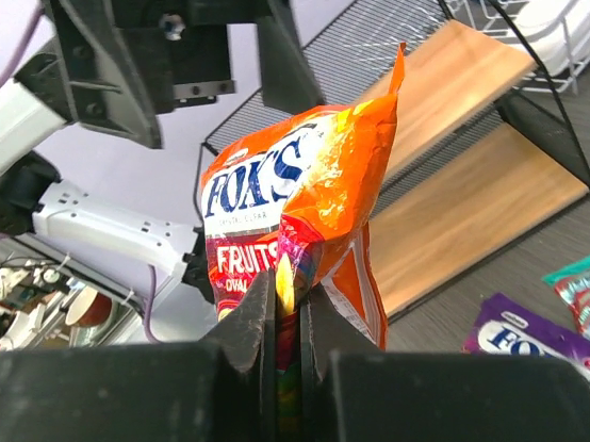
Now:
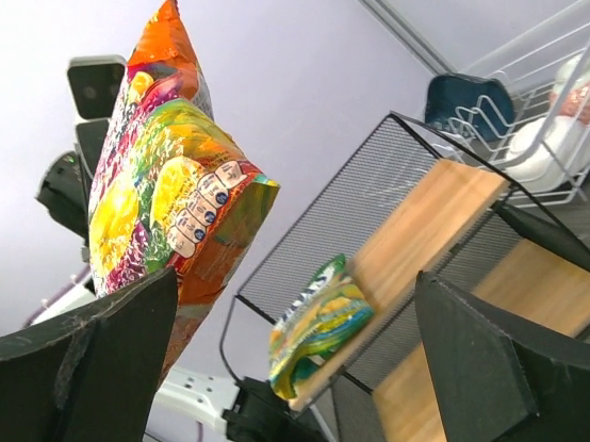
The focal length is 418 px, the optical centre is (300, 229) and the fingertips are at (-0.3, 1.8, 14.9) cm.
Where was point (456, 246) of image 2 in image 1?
[461, 127]
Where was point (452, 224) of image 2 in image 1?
[462, 101]
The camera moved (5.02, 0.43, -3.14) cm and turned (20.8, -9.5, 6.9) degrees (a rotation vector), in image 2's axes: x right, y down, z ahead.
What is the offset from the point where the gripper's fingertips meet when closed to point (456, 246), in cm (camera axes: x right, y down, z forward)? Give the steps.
Match in image 1: (461, 127)
Lens distortion: small
Corrected for the turn = (461, 127) rotated by (-20.8, 9.5, -6.9) degrees = (535, 255)
Parallax in x = 535 - 456 = 79 px
Pixels from centre = 535 - 300 = 235 px
Depth = (focal length * move right - pixels from centre * move ahead) / parallax = (418 * 5.02 - 235 * (-3.14)) / 79 = (2098.36 - (-737.9)) / 79 = 2836.26 / 79 = 35.9 cm
Right of the camera = (x - centre x) * depth / focal length = (456 - 300) * 35.9 / 418 = 13.4 cm
Down from the camera = (y - centre y) * depth / focal length = (246 - 229) * 35.9 / 418 = 1.5 cm
Offset = (right, down, depth) - fingertips = (13.4, 1.5, 35.9) - (-0.3, 1.8, 14.9) = (13.7, -0.3, 21.0) cm
Between the fingers? no
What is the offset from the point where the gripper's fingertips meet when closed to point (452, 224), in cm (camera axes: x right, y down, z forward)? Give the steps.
Match in image 1: (462, 101)
Lens distortion: small
Corrected for the turn = (462, 101) rotated by (-20.8, 9.5, -6.9) degrees = (529, 230)
Parallax in x = 529 - 452 = 77 px
Pixels from centre = 529 - 300 = 229 px
Depth = (focal length * move right - pixels from centre * move ahead) / parallax = (418 * 5.02 - 229 * (-3.14)) / 77 = (2098.36 - (-719.06)) / 77 = 2817.42 / 77 = 36.6 cm
Right of the camera = (x - centre x) * depth / focal length = (452 - 300) * 36.6 / 418 = 13.3 cm
Down from the camera = (y - centre y) * depth / focal length = (224 - 229) * 36.6 / 418 = -0.4 cm
Offset = (right, down, depth) - fingertips = (13.3, -0.4, 36.6) - (-0.3, 1.8, 14.9) = (13.6, -2.2, 21.7) cm
Between the fingers? no
